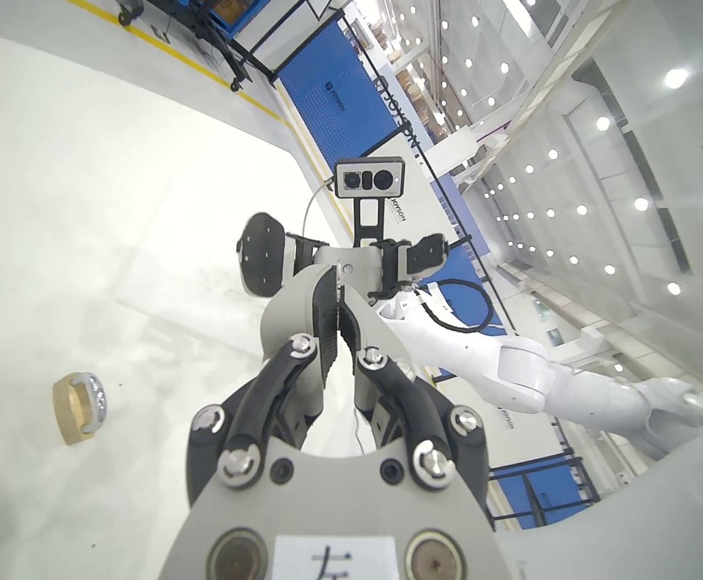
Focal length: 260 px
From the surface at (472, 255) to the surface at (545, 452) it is 304 centimetres.
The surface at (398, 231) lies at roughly 328 centimetres from the camera.
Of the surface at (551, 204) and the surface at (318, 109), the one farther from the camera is the surface at (551, 204).
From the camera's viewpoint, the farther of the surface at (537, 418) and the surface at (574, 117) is the surface at (574, 117).
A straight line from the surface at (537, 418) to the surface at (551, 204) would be 472 centimetres long.
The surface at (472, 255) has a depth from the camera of 311 centimetres.
